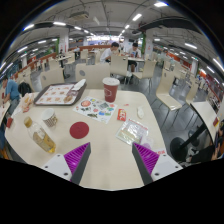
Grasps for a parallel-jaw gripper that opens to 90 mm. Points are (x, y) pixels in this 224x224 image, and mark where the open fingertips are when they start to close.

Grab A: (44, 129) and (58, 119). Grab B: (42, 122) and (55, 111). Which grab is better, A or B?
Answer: B

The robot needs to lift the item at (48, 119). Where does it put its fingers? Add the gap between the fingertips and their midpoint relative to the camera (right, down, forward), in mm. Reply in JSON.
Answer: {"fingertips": [[43, 122], [56, 112]], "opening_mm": 90, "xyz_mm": [-312, 30, 348]}

